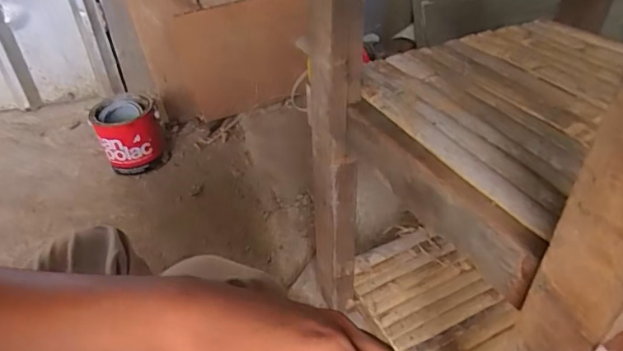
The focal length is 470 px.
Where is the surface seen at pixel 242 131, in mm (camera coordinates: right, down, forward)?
(-189, -121, 1293)

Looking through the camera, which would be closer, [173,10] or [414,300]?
[414,300]

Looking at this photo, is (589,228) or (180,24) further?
(180,24)

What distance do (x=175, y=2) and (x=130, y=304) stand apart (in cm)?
117.2

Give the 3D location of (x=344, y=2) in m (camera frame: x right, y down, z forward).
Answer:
(0.035, -0.187, 0.508)

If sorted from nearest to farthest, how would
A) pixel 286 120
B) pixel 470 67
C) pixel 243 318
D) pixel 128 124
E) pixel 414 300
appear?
pixel 243 318 < pixel 470 67 < pixel 414 300 < pixel 128 124 < pixel 286 120

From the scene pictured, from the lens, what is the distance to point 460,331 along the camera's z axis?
2.307ft

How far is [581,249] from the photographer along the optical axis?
30.1 centimetres

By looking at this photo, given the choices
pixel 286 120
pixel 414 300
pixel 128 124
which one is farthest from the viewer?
pixel 286 120

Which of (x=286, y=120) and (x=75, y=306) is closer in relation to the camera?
(x=75, y=306)

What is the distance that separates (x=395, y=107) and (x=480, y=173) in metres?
0.14

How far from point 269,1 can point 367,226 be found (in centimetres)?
73.4

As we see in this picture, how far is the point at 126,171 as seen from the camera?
120.5 centimetres

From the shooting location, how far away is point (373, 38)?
5.071ft

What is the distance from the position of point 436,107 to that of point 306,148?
615 millimetres

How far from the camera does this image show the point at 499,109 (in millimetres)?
521

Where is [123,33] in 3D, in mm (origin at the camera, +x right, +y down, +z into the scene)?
(-558, -421, 1394)

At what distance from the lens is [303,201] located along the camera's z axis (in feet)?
3.42

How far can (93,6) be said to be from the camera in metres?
1.35

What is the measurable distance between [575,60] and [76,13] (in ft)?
4.22

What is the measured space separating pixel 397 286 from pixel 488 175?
1.270 feet

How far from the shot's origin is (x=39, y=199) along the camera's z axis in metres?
1.16

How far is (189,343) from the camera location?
24.5 cm
